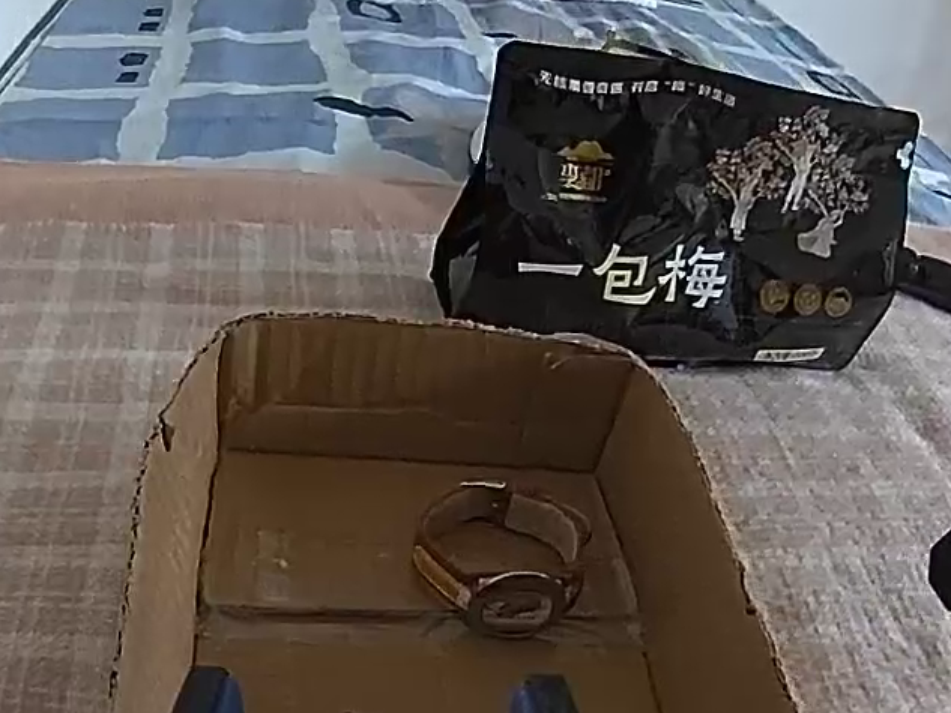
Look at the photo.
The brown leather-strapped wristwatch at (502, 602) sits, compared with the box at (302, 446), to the right in the photo.
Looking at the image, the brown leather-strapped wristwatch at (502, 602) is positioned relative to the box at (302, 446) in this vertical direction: down.
